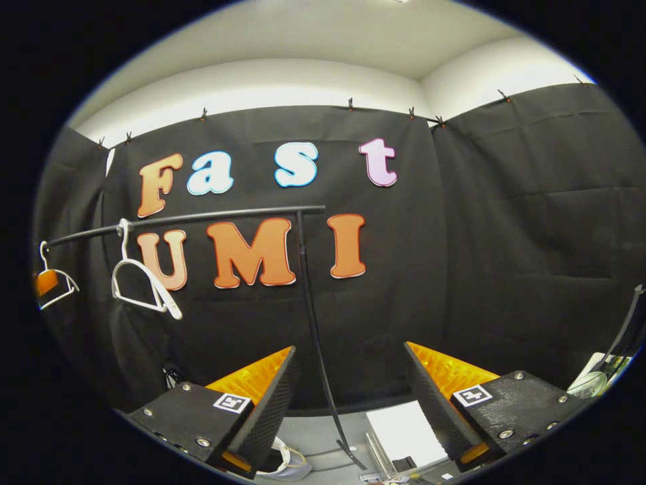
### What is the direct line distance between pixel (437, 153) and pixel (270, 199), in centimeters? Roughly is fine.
Around 104 centimeters, point to point.

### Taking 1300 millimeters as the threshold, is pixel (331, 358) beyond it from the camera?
No

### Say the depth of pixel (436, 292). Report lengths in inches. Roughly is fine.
Depth: 41 inches.

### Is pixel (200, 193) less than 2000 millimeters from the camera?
Yes

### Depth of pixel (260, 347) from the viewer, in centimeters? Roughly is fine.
94 centimeters.

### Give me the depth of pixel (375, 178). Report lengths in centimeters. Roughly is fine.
Pixel (375, 178) sits about 100 centimeters away.

